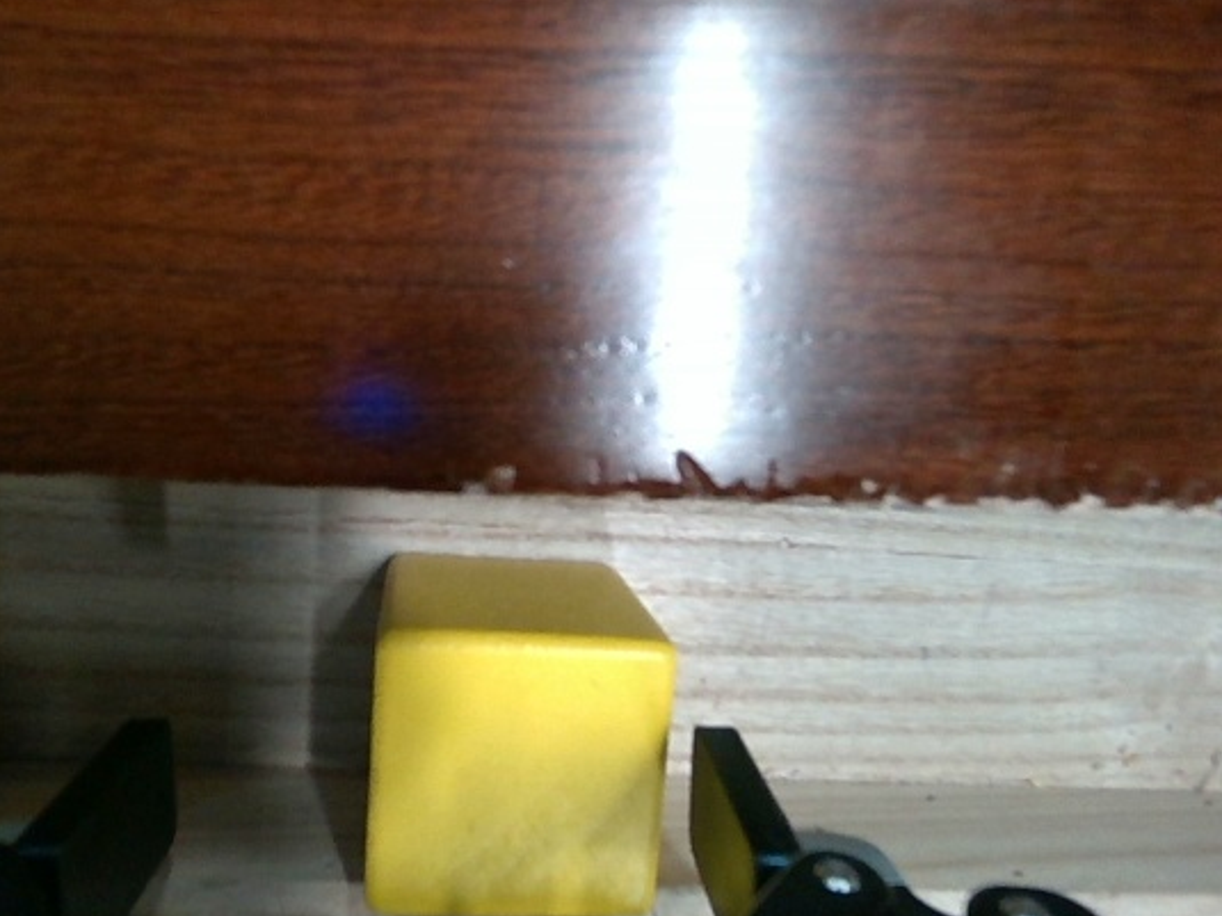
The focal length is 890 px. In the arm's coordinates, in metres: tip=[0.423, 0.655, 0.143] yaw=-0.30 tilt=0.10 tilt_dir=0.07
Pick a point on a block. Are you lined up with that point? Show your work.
Block: pixel (526, 672)
Spot straight below the gripper: (441, 747)
Error right in the image ≈ 0.013 m
Error up in the image ≈ 0.022 m
Image right, in the arm's axes = (cos(yaw), sin(yaw)) = (cos(-0.30), sin(-0.30)) = (0.955, -0.296)
Image up, in the arm's axes = (-sin(yaw), cos(yaw)) = (0.296, 0.955)
Move = error right × image right + error up × image up = 0.013 × (0.955, -0.296) + 0.022 × (0.296, 0.955) = (0.019, 0.017) m
Goal = tip + move = (0.423, 0.655) + (0.019, 0.017) = (0.442, 0.672) m
Length of the move = √(0.019² + 0.017²) = 0.025 m
Lined up (within 0.02 m)? 0.025 ≥ 0.02, so no
